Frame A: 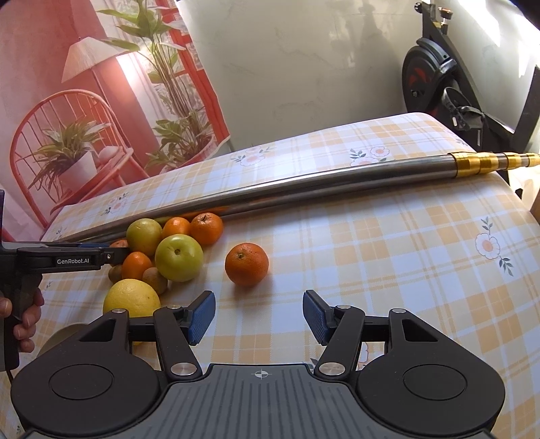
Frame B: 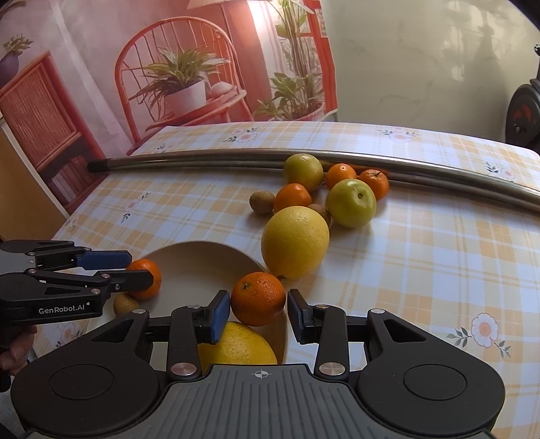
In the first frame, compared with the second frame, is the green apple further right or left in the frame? Left.
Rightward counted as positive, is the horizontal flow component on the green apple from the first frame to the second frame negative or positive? Positive.
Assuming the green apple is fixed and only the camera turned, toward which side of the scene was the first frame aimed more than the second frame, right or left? Right.
